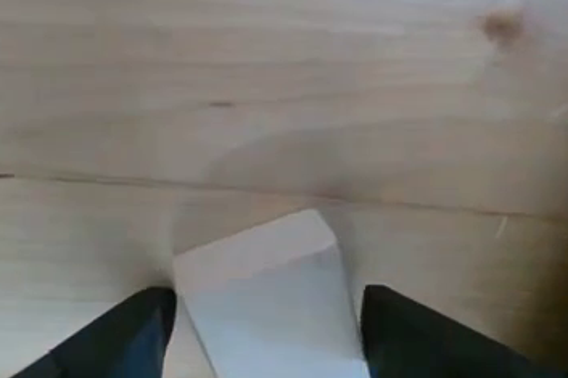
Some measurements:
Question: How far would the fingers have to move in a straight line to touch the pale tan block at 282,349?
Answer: 0.9 centimetres.

